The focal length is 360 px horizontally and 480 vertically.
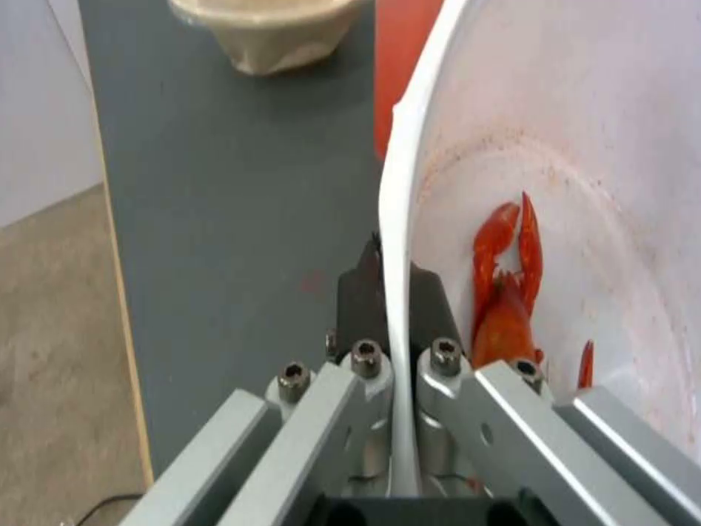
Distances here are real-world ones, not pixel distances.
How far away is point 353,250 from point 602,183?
164 mm

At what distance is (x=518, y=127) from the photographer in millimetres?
168

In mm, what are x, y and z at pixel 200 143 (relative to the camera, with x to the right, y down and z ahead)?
(-140, -83, 333)

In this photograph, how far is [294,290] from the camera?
0.266m

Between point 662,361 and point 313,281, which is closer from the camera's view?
point 662,361

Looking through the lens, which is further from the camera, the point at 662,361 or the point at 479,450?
the point at 662,361

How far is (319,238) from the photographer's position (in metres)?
0.288

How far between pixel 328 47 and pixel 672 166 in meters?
0.308

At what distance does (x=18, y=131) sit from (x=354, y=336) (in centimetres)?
146.2

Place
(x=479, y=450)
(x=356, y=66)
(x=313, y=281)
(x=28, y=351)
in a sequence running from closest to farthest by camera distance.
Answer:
(x=479, y=450) < (x=313, y=281) < (x=356, y=66) < (x=28, y=351)

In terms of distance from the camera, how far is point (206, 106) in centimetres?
35.6

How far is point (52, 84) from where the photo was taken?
1.077 m

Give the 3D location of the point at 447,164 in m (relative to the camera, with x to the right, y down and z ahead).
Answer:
(0.044, -0.034, 0.162)

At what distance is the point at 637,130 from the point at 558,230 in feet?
0.156

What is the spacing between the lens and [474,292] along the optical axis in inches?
6.88

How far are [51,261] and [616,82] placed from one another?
1.453 m

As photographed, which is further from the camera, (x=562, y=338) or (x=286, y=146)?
(x=286, y=146)

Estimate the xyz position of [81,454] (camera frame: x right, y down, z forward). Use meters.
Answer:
(-0.673, 0.358, 0.888)

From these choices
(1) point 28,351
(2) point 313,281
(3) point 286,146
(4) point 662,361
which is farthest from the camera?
(1) point 28,351

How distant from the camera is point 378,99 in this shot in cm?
29.2

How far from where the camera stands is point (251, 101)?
14.22 inches

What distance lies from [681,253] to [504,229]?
0.084 metres

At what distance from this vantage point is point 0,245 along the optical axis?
1157 millimetres
